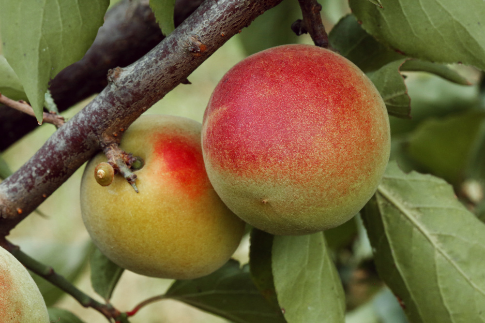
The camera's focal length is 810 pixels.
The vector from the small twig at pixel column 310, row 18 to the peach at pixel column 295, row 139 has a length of 5cm.
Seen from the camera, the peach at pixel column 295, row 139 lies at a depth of 20cm.
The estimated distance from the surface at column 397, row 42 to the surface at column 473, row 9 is 2cm.
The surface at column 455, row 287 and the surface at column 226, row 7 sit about 11cm from each other.
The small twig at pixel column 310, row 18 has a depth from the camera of 23cm.
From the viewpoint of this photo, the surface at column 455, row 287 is 24cm away.
